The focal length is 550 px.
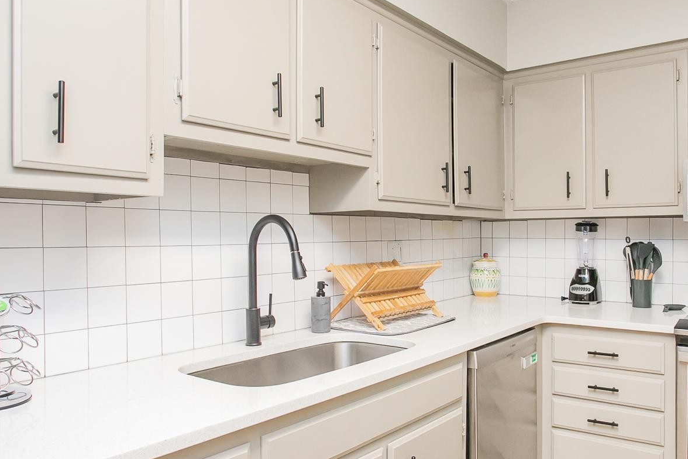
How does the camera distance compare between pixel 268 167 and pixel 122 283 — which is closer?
pixel 122 283

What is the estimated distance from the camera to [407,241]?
275 cm

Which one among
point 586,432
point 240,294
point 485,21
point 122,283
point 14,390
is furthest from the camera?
point 485,21

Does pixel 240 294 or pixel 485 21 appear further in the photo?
pixel 485 21

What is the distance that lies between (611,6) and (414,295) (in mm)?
1792

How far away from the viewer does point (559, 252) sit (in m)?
3.07

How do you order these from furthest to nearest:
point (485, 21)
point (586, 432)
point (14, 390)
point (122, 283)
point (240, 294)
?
point (485, 21)
point (586, 432)
point (240, 294)
point (122, 283)
point (14, 390)

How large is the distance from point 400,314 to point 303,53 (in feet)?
3.67

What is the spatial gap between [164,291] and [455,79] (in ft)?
5.46

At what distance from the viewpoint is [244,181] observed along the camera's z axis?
78.7 inches

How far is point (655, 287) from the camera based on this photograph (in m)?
2.73

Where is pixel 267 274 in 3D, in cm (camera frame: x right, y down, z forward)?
(-27, 17, 207)

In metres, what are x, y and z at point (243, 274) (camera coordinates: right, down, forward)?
(-0.35, 0.16, 2.00)

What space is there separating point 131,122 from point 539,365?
6.46ft

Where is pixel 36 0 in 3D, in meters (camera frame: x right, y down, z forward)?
(-0.63, -0.47, 1.23)

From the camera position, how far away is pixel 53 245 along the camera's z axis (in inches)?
61.0

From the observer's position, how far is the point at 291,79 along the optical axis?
1.78 metres

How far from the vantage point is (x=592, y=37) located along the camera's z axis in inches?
107

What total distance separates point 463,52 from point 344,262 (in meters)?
1.23

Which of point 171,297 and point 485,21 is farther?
point 485,21

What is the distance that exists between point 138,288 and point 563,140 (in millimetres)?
2194

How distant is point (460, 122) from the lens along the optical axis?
2.65 metres

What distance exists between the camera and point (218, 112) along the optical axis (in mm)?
1566
